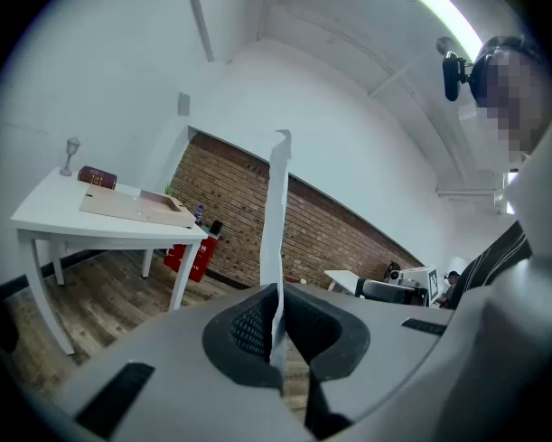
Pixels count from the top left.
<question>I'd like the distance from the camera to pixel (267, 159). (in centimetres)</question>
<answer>120.5</answer>
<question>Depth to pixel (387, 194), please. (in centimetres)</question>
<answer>141.0</answer>
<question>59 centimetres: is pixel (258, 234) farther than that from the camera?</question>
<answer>Yes.</answer>
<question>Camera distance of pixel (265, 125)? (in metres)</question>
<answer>1.130</answer>
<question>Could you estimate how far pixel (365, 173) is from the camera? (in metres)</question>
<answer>1.325</answer>
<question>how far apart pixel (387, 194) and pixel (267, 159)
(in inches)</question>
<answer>58.9</answer>
